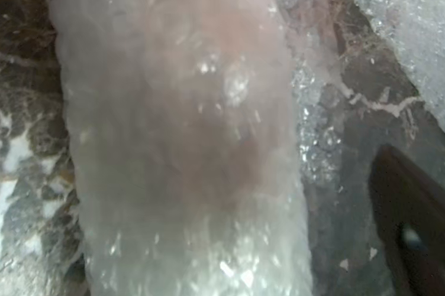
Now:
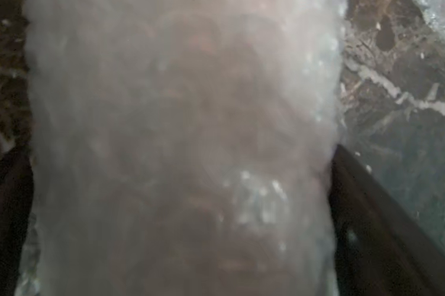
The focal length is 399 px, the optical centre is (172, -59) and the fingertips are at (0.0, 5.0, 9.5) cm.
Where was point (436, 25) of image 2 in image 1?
[382, 33]
